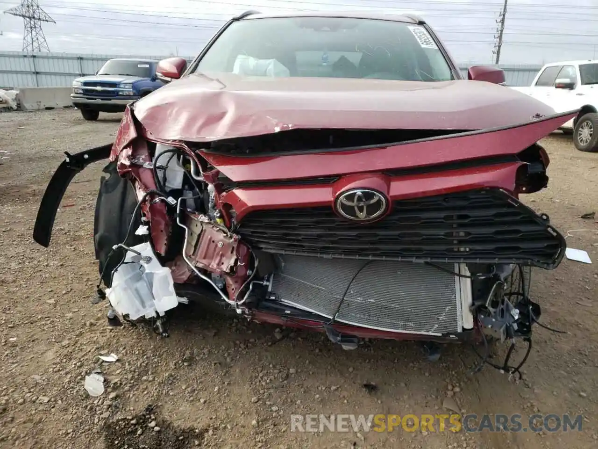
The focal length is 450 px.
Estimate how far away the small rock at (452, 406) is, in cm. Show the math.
Opposite edges: (442, 404), (460, 410)
Real size ≈ 9.0 cm
Size in pixels = √((460 − 442)² + (410 − 404)²) = 19 px
Depth = focal length × real size ÷ size in pixels = 450 × 9.0 ÷ 19 = 213.2 cm
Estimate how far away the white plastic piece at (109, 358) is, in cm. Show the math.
Opposite edges: (100, 360), (118, 356)
Real size ≈ 8.9 cm
Size in pixels = √((118 − 100)² + (360 − 356)²) = 18 px
Depth = focal length × real size ÷ size in pixels = 450 × 8.9 ÷ 18 = 222.5 cm
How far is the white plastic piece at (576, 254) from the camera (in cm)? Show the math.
Opposite edges: (565, 253), (590, 258)
Real size ≈ 21.2 cm
Size in pixels = √((590 − 565)² + (258 − 253)²) = 25 px
Depth = focal length × real size ÷ size in pixels = 450 × 21.2 ÷ 25 = 381.6 cm
